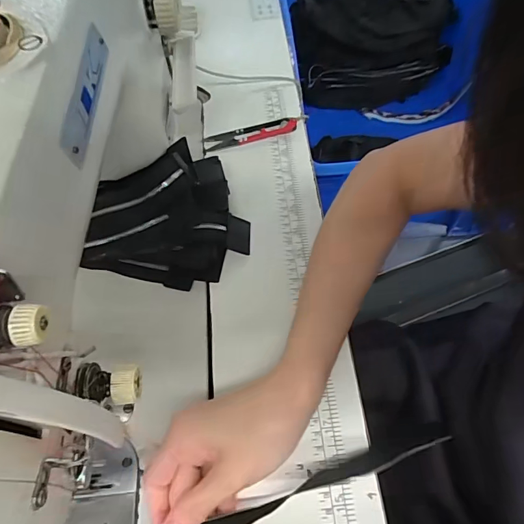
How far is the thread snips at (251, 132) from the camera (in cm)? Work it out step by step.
Edge pixels: (204, 146), (298, 123)
Actual size ≈ 10.5 cm
Size in pixels = √((298 - 204)² + (146 - 123)²) = 97 px
Focal length ≈ 430 px
Depth = focal length · actual size / size in pixels = 430 · 10.5 / 97 = 46.5 cm
